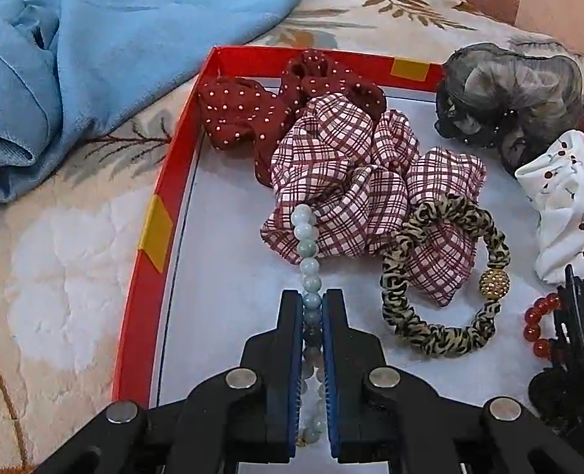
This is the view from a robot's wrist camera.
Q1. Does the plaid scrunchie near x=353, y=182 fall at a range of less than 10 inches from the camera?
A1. Yes.

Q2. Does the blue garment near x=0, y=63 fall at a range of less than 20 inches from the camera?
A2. Yes.

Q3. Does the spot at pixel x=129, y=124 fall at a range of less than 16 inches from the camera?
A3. Yes.

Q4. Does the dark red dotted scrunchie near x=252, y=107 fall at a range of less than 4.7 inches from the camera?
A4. No.

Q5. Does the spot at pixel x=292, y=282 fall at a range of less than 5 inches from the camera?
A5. No.

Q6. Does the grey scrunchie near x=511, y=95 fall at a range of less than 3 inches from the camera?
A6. No.

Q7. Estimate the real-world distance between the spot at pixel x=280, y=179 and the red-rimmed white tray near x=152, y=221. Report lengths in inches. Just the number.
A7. 1.9

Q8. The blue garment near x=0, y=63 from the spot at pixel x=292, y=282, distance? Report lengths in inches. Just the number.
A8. 9.0

